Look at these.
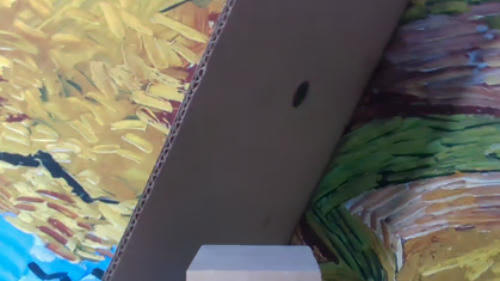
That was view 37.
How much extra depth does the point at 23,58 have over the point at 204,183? 7.9 inches
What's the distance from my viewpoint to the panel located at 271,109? 14.6 inches
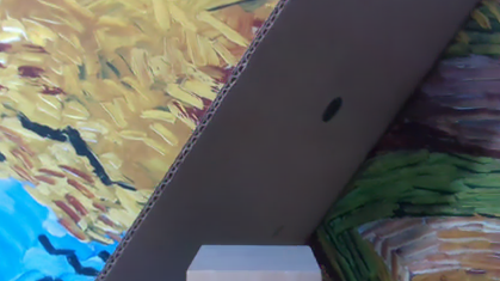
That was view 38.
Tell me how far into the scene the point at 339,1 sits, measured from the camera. 12.8 inches
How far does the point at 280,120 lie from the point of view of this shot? 13.8 inches
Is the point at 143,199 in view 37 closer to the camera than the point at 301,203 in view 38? Yes
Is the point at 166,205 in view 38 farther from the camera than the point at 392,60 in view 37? No
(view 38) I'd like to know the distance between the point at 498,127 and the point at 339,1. 11.0 inches
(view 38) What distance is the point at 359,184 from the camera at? 20.8 inches
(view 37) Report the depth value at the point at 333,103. 18.5 inches
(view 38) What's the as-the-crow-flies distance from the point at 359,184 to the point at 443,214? 3.5 inches
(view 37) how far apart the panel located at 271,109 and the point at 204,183 2.9 inches
